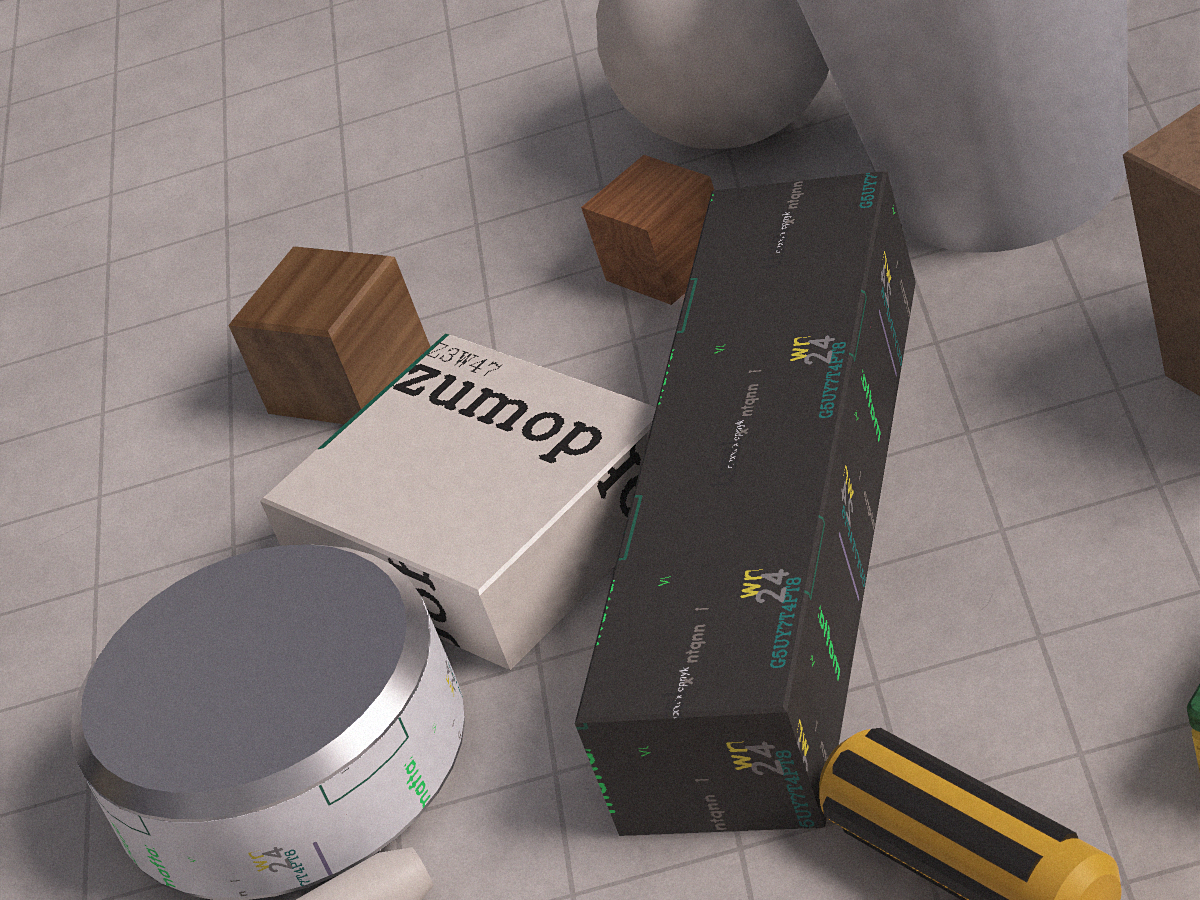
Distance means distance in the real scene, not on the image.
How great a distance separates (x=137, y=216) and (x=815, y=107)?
210mm

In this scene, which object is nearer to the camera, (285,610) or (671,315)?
(285,610)

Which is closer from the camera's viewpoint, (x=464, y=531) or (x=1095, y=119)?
(x=464, y=531)

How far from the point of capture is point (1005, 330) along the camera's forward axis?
2.357 feet

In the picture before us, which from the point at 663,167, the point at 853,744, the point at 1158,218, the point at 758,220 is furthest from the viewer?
the point at 663,167

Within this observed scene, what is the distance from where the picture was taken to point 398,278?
76.1 centimetres

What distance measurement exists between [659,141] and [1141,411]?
7.79 inches

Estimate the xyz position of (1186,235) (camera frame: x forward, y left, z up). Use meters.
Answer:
(0.643, -0.131, 0.048)

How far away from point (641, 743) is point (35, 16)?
0.485 metres

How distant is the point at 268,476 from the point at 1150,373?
229 millimetres

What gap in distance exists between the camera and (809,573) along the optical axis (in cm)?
61.5

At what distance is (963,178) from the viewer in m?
0.726

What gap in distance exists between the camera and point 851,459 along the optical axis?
2.160 feet

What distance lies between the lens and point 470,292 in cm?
79.4

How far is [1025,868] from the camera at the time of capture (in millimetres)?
558

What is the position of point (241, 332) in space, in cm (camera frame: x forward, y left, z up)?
(75.5, 9.4, 3.1)

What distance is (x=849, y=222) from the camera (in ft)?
2.319
